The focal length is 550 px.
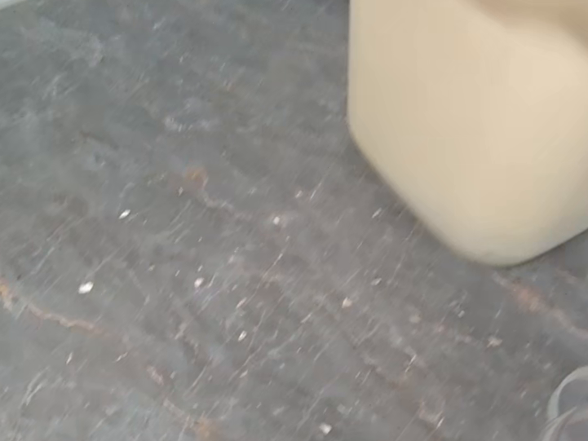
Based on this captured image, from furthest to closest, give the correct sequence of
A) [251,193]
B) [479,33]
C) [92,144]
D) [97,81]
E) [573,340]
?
1. [97,81]
2. [92,144]
3. [251,193]
4. [573,340]
5. [479,33]

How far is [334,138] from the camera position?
0.435 meters

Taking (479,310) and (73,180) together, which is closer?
(479,310)

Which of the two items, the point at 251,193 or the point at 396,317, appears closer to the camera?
the point at 396,317

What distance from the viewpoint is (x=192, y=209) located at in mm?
391

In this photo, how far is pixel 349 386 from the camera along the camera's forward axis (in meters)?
0.310

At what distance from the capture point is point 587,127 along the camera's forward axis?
257mm

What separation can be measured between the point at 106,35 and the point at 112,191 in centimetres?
19.1

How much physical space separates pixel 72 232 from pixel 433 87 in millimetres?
252

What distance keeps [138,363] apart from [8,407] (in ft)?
0.241

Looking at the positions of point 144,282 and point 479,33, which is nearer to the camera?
point 479,33

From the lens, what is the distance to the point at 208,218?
385mm

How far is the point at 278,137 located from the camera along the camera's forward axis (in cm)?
43.6

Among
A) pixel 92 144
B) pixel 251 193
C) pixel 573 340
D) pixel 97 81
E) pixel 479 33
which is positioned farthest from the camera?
pixel 97 81

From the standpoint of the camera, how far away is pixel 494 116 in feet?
0.894

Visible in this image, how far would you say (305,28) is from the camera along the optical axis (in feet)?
1.733

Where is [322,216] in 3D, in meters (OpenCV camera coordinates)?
(0.020, -0.002, 0.387)

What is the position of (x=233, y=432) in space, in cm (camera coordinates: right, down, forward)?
(-3.3, 10.8, 29.3)

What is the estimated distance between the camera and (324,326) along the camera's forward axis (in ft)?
1.093

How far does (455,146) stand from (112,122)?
0.277m

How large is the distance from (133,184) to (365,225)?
17.2 cm

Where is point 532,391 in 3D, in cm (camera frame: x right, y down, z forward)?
(13.5, 9.1, 30.8)

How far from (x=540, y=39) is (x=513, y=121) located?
0.044 m
